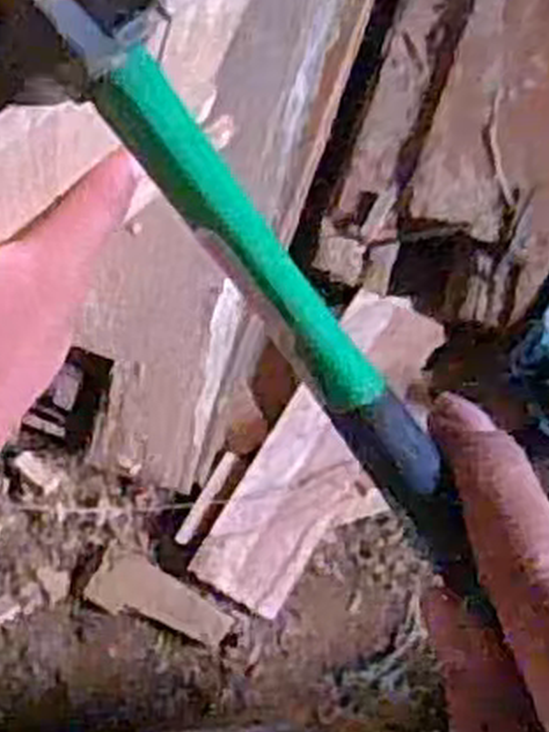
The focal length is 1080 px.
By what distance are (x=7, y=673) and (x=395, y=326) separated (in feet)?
0.96

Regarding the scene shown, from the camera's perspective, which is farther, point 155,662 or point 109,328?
point 155,662

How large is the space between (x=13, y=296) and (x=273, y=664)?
11.38 inches

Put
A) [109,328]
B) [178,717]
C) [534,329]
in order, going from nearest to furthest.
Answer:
[109,328] < [178,717] < [534,329]

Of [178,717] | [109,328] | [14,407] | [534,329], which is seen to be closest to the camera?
[14,407]

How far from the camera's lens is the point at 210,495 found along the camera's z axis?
600 millimetres

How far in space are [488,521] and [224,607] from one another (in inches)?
14.47

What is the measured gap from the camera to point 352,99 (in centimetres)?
65.6

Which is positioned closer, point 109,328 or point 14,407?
point 14,407

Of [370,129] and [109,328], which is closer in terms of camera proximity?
[109,328]

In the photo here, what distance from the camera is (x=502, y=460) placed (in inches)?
9.63

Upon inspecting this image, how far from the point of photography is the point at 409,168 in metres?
0.65

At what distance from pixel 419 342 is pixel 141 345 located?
203mm

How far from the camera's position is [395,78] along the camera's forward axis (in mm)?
657

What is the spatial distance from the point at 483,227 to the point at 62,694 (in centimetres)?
35.5

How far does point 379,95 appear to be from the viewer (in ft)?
2.15

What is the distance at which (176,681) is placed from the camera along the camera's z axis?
576 mm

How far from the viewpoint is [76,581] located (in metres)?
0.59

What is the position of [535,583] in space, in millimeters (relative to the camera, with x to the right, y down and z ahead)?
(54, 46, 232)

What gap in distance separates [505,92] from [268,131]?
7.59 inches

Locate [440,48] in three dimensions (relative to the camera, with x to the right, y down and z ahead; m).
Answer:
(0.097, -0.187, 0.658)

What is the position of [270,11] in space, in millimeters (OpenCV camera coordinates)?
(-3, -167, 518)

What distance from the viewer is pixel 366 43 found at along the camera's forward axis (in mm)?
659
